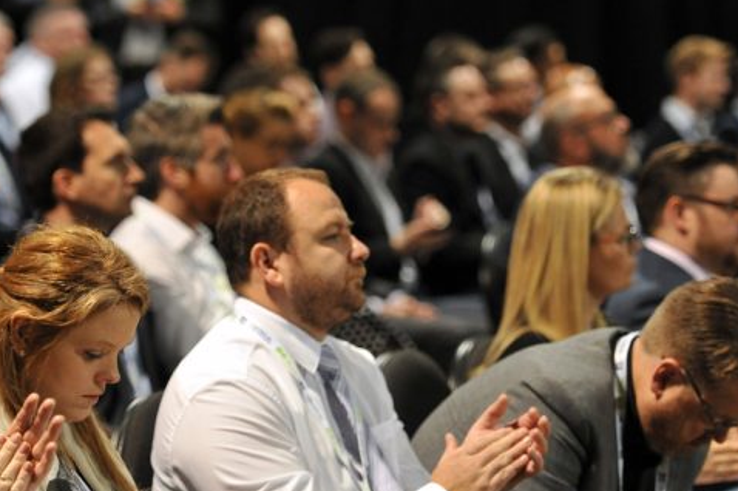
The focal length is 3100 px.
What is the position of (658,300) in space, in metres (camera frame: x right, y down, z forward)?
(0.71, 0.14, 7.65)

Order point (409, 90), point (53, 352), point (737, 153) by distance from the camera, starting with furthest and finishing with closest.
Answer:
point (409, 90), point (737, 153), point (53, 352)

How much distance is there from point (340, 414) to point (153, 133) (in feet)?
12.0

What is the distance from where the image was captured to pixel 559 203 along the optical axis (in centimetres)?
719

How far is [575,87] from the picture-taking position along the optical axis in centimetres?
1275

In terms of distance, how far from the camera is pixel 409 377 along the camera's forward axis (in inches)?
257

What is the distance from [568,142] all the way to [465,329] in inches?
98.0

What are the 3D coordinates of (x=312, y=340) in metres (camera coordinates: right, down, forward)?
(-0.10, 0.17, 5.42)

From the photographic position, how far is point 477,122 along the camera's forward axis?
14401 mm

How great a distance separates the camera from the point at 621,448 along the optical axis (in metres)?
5.88

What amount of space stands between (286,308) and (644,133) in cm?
1210

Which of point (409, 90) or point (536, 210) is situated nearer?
point (536, 210)

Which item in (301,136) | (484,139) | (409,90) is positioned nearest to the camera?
(301,136)

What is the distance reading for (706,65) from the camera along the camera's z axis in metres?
16.4

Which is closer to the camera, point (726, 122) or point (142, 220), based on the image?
point (142, 220)

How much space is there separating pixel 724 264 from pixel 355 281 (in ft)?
9.92

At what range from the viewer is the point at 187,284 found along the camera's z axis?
8.15 metres

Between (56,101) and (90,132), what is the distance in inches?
170

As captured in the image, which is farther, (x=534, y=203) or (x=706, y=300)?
(x=534, y=203)

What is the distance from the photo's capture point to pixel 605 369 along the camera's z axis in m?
5.87

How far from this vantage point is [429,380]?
659 centimetres

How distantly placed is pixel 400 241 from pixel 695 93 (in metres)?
5.20

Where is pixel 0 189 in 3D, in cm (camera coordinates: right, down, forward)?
(-133, -20, 1120)
